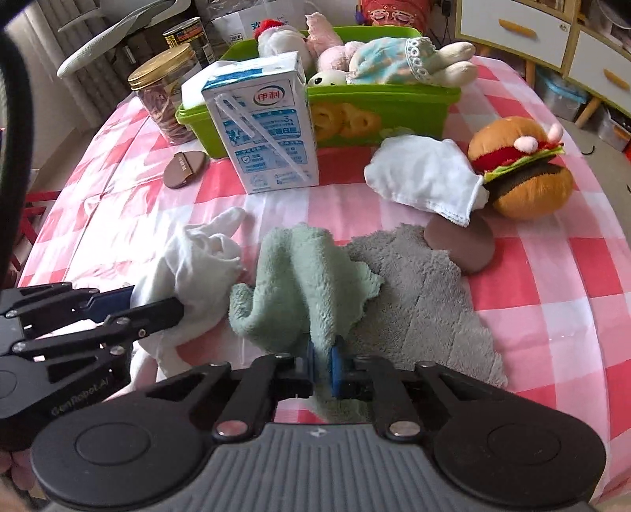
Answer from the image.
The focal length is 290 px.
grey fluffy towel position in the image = (x=422, y=299)
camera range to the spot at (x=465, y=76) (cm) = 15.6
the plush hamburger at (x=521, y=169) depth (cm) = 14.7
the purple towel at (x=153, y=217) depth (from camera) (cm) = purple towel not visible
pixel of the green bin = (x=394, y=114)
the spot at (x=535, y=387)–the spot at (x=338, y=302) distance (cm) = 13.8
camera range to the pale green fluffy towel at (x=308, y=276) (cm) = 14.0
